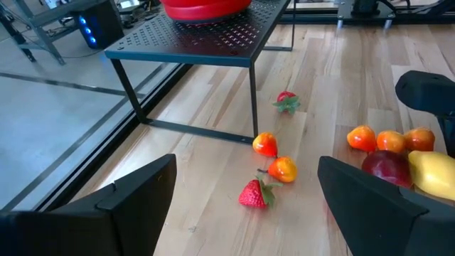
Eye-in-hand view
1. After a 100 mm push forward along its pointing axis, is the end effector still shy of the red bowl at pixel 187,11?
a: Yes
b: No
a
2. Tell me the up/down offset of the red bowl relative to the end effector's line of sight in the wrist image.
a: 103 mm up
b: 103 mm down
a
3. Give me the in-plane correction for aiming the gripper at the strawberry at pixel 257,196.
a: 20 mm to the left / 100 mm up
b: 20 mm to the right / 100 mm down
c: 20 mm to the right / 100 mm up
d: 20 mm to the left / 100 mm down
b
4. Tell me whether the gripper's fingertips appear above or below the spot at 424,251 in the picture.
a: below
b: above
b
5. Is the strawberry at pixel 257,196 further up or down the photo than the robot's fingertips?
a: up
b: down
b
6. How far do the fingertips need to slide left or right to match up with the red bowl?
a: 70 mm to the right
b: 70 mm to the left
b
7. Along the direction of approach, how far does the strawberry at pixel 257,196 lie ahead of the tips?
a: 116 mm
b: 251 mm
a
